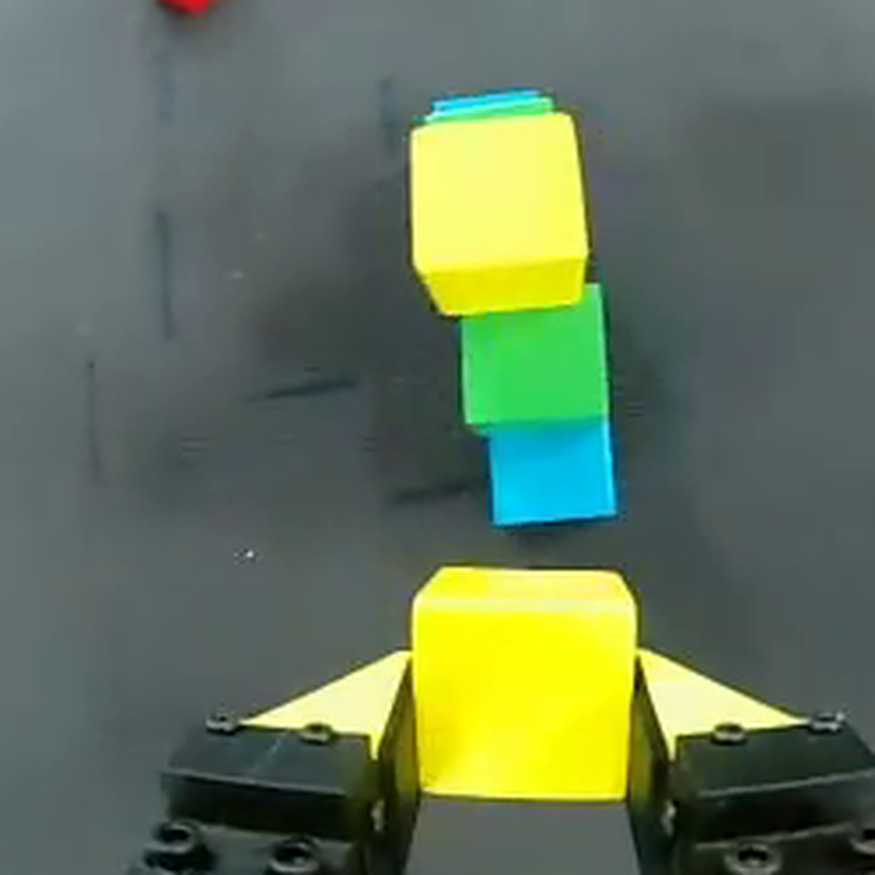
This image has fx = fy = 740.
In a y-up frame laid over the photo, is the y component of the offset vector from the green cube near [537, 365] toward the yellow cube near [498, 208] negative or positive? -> positive
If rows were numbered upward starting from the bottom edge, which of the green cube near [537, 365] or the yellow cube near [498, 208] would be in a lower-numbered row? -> the green cube
